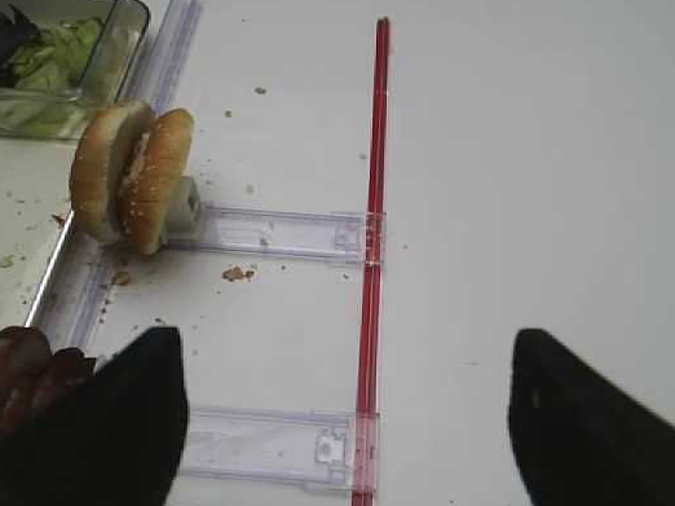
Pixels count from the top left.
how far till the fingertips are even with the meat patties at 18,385 13.6cm
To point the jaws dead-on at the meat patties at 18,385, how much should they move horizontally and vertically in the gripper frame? left: 14.6cm / down: 10.6cm
